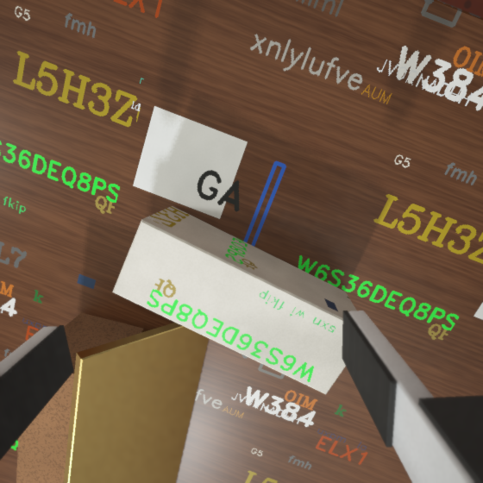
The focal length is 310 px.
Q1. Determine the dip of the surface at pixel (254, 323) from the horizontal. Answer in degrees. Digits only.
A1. 0

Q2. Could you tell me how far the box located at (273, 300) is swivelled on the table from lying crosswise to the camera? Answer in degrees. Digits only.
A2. 26

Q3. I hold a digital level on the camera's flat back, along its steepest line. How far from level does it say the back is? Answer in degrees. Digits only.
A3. 15

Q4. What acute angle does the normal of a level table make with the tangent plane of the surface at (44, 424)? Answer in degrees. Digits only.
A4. 90

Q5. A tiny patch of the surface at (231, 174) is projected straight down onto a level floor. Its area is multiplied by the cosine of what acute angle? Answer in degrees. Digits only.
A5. 0

